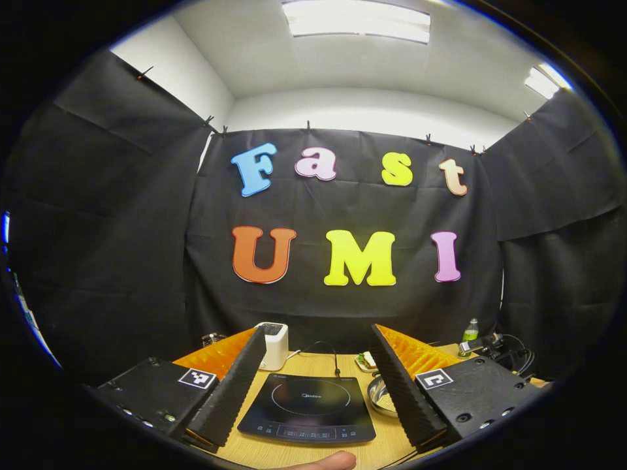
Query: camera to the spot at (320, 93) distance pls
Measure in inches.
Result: 83.1
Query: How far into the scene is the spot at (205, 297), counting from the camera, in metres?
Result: 0.959
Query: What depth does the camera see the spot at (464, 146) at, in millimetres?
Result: 1309
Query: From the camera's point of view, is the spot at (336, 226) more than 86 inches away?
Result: No
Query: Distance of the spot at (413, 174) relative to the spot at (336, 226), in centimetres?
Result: 66.2
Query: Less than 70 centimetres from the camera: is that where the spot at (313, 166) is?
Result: No
